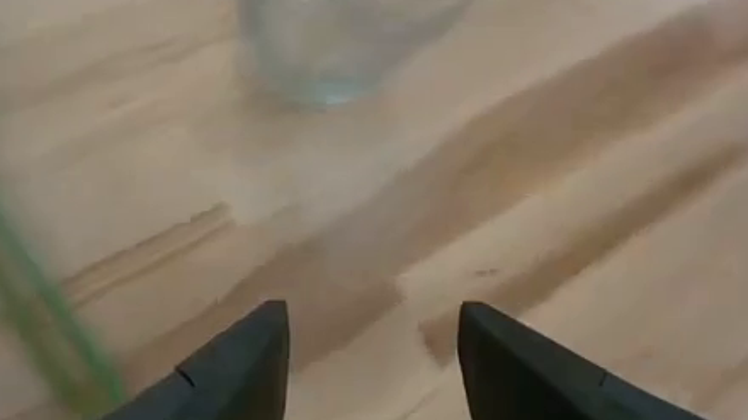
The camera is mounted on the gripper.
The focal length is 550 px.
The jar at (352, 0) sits 17 cm from the gripper's fingertips.
